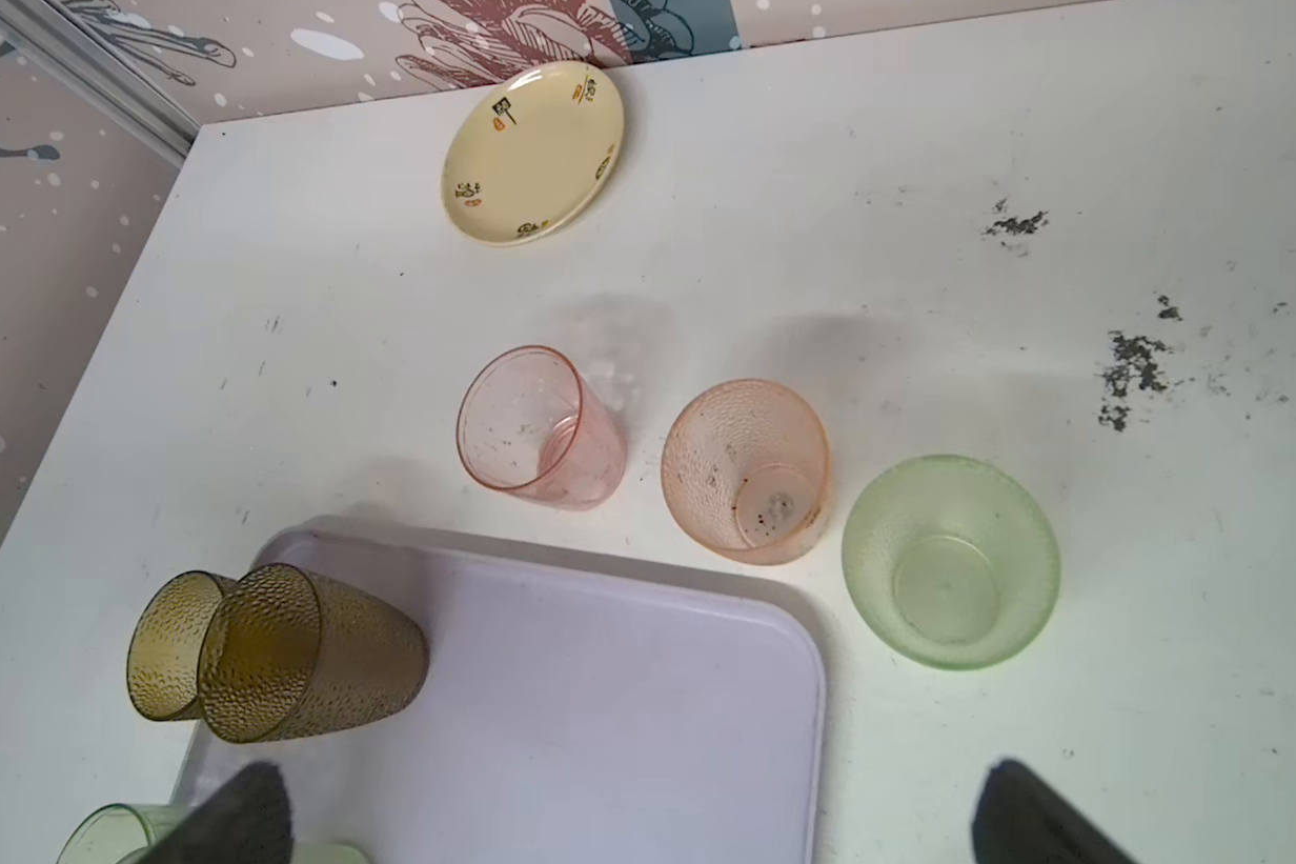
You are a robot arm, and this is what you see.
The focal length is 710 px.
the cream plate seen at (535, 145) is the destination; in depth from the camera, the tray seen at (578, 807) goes farther
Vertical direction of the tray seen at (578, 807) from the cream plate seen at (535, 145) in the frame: down
